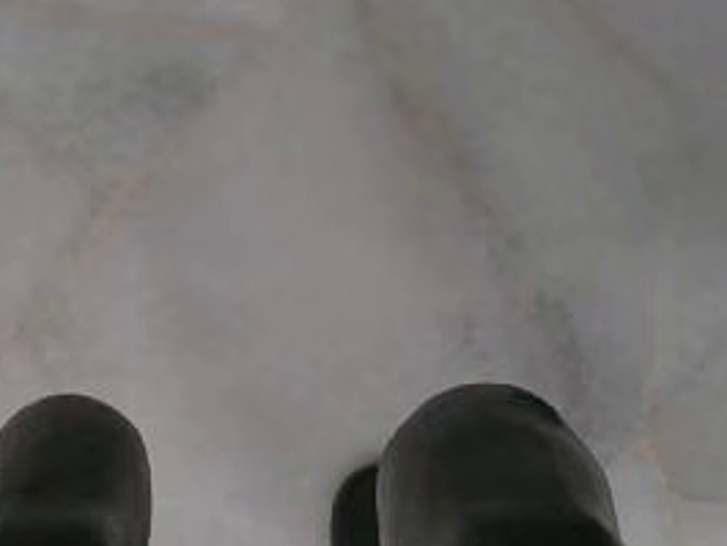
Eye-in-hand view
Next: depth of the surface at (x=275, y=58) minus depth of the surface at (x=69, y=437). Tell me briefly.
About 53.9 centimetres further away.

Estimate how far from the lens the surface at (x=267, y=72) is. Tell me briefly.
Somewhere near 62.6 centimetres.

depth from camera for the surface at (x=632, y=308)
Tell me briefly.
Somewhere near 62.5 centimetres.

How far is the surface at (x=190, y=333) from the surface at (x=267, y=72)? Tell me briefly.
Approximately 14.8 centimetres.

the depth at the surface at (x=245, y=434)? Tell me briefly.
Roughly 61.0 centimetres from the viewpoint.

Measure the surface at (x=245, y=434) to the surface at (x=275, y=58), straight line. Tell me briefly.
It comes to 20.6 centimetres.

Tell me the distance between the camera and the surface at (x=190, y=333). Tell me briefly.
Approximately 61.3 centimetres.

